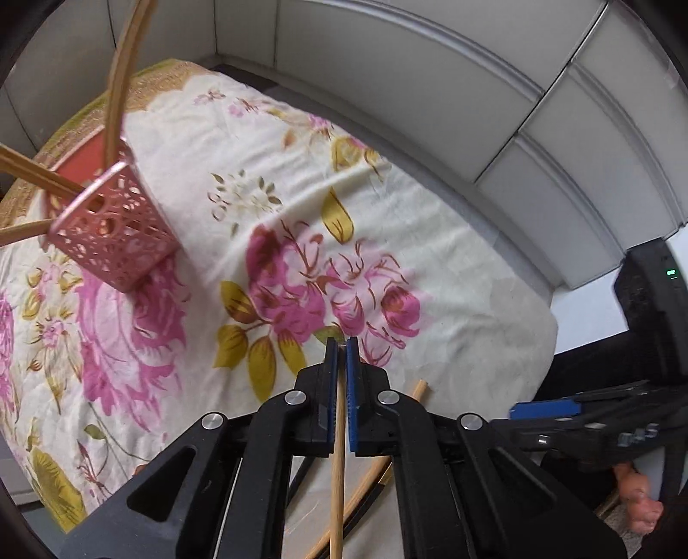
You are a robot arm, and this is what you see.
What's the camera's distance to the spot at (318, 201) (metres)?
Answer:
0.214
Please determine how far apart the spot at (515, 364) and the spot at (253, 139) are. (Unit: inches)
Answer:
13.1
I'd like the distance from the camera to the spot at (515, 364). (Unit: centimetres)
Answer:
19.3
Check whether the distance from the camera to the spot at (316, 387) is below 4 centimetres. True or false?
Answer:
False
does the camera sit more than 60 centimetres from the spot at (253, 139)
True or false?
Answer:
False
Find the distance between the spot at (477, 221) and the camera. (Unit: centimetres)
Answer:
66.9
